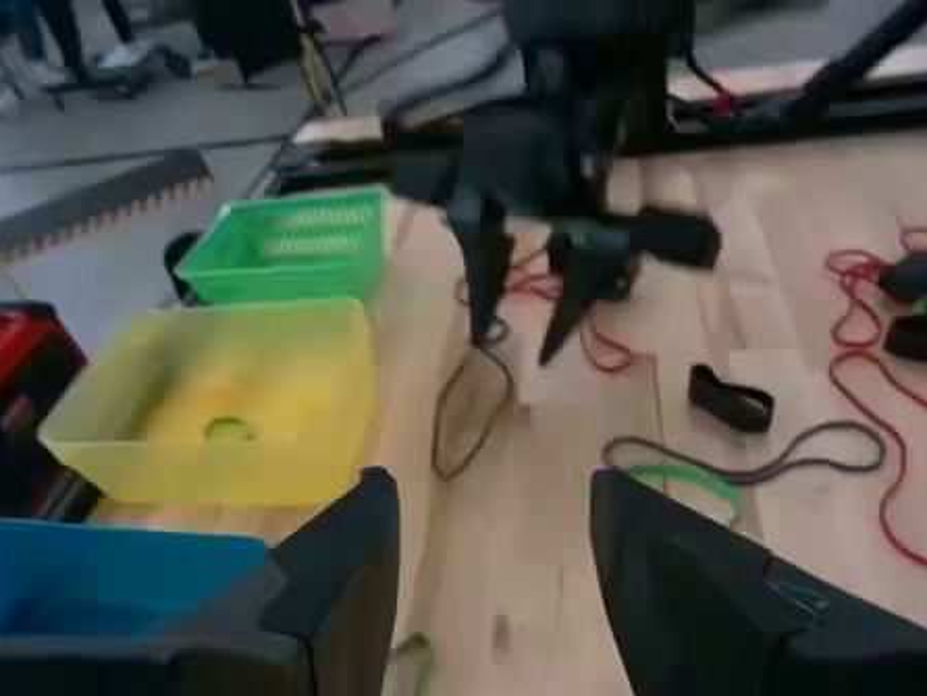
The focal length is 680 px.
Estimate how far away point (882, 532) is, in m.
0.324
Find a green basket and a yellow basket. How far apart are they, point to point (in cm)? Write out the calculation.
Green basket: at (294, 248), depth ≈ 61.0 cm
Yellow basket: at (215, 412), depth ≈ 48.3 cm
Difference across the image ≈ 14.6 cm
Depth difference = 61.0 - 48.3 = 12.7 cm
Straight-line distance = sqrt(difference across the image^2 + depth difference^2) = sqrt(14.6^2 + 12.7^2) = 19.4 cm
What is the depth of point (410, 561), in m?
0.364
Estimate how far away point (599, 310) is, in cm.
48.4
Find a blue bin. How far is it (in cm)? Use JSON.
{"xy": [36, 578], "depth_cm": 37.3}
